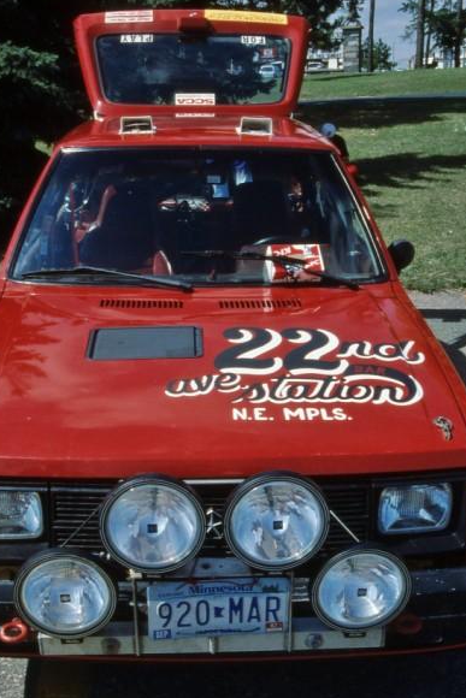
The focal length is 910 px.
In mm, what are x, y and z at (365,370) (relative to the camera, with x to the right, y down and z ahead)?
(441, 70, 3043)

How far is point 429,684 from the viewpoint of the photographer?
3.14 metres

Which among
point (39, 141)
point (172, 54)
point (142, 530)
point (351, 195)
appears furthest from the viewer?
point (39, 141)

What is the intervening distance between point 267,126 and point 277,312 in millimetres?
1389

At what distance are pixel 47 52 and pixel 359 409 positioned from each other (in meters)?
7.58

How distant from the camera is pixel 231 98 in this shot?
625 centimetres

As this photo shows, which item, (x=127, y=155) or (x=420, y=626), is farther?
(x=127, y=155)

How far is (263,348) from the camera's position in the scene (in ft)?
10.4

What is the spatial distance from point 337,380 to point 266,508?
636 mm

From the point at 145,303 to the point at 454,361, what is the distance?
354 centimetres

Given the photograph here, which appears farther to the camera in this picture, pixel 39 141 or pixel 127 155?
pixel 39 141

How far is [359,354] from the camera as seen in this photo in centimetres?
315

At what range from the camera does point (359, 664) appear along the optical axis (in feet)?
10.6

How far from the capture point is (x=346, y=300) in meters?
3.61

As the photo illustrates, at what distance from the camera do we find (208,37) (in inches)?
247

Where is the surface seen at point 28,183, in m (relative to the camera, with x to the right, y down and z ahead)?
(-2.09, -1.69, 9.36)

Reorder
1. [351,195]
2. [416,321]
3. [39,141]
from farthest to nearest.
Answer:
[39,141] > [351,195] > [416,321]

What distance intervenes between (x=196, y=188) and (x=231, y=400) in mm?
1546

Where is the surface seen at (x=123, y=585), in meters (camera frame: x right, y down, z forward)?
(-0.31, 0.66, 2.54)

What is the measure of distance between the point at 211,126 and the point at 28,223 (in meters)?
1.12

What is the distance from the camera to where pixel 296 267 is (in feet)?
12.4

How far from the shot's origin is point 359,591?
2.52m

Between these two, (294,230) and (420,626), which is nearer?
(420,626)
